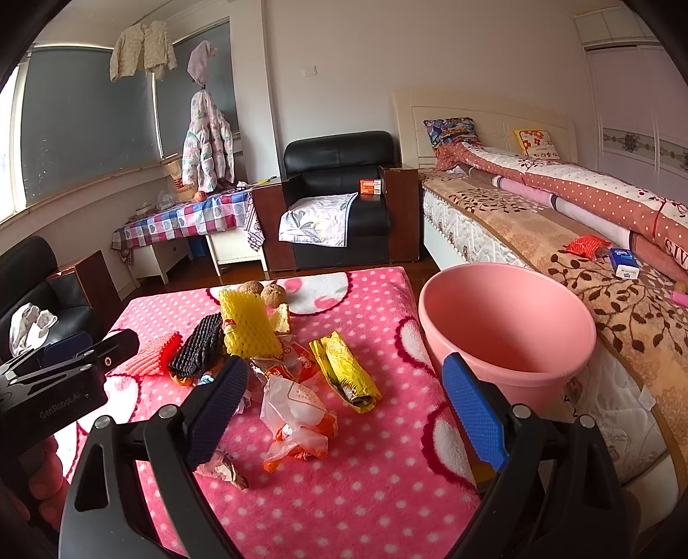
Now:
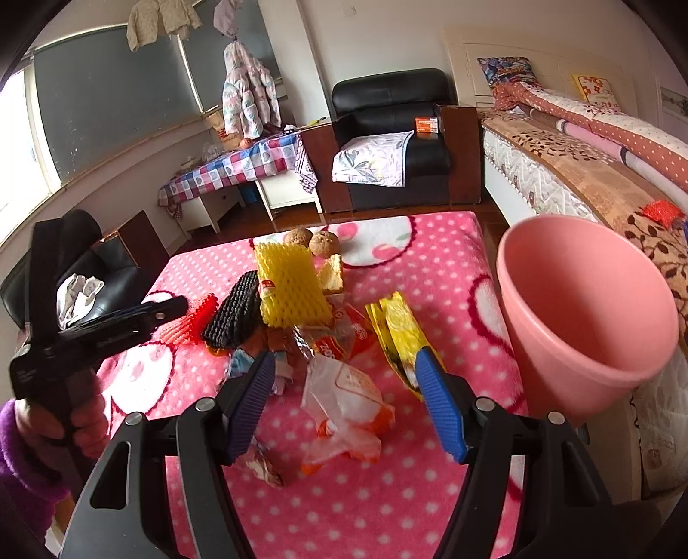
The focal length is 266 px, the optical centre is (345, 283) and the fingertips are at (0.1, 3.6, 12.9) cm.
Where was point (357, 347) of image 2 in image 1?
[304, 374]
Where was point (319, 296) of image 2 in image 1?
[271, 335]
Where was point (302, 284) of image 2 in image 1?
[257, 324]
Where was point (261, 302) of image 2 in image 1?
[225, 337]
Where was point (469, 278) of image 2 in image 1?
[396, 320]
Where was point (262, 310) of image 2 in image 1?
[226, 342]
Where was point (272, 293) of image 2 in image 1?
[234, 330]
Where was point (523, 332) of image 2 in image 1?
[441, 356]
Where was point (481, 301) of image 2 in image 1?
[406, 336]
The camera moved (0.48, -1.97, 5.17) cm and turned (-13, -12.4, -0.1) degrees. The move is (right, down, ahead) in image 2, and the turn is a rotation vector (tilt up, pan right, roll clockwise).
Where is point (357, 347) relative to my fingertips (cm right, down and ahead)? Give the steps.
Same point in image 1: (304, 374)
Lens distortion: too large to triangulate
Depth ≈ 20.2 cm
Right of the camera = (x - centre x) · depth / focal length = (357 - 345) · 20.2 / 266 = 0.9 cm
Down from the camera = (y - centre y) · depth / focal length = (347 - 283) · 20.2 / 266 = 4.9 cm
From the fingertips = (right, down, depth) - fingertips = (0.9, 4.9, 20.2) - (0.1, 3.6, 12.9) = (0.8, 1.3, 7.3) cm
Between the fingers? no
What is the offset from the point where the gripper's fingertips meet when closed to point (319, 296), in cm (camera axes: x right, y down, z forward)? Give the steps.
Same point in image 1: (271, 335)
Lens distortion: too large to triangulate
Depth ≈ 22.2 cm
Right of the camera = (x - centre x) · depth / focal length = (319 - 345) · 22.2 / 266 = -2.2 cm
Down from the camera = (y - centre y) · depth / focal length = (296 - 283) · 22.2 / 266 = 1.1 cm
From the fingertips = (right, down, depth) - fingertips = (-2.2, 1.1, 22.2) - (0.1, 3.6, 12.9) = (-2.3, -2.5, 9.3) cm
Between the fingers? no
